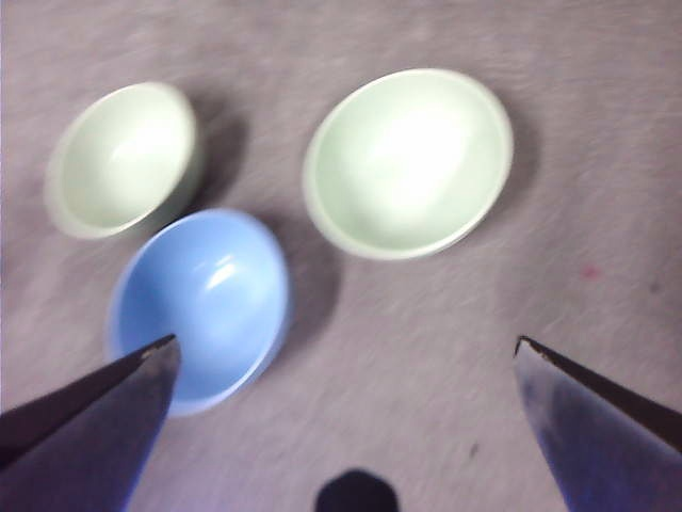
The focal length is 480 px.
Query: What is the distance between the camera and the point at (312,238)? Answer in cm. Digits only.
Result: 39
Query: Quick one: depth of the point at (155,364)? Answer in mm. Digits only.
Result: 95
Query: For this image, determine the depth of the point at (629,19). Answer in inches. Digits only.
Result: 14
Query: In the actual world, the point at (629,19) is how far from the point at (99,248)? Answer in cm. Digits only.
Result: 48
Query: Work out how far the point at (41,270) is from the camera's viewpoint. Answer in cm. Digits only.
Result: 47
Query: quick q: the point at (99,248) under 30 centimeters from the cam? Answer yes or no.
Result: no
